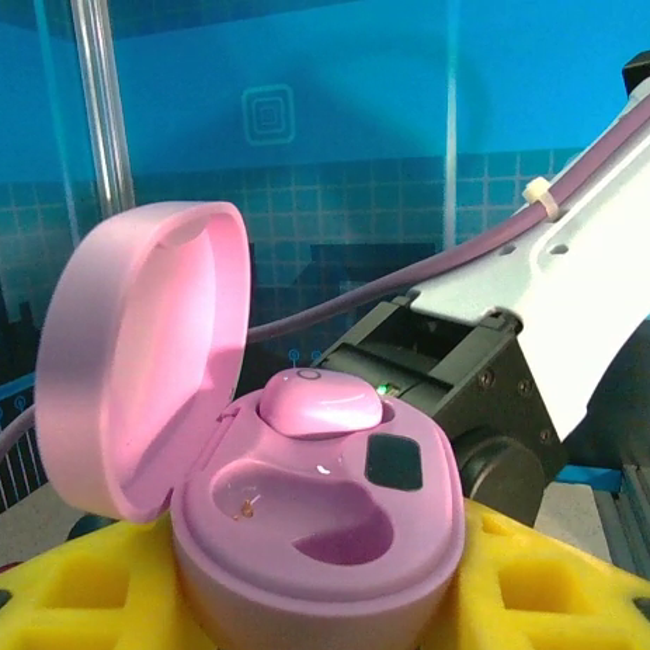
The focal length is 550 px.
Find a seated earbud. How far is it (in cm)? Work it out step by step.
Location: (320, 405)
Edges: (260, 403), (381, 403)
Size in pixels = 381 − 260 = 121 px
Actual size ≈ 2.0 cm
Distance from the camera = focal length × actual size / size in pixels = 550 × 2.0 / 121 = 9.1 cm
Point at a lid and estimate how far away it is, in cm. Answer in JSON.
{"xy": [142, 372], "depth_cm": 8.1}
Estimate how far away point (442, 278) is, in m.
0.207
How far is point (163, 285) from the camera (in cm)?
8.5
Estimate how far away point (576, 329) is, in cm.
17.9
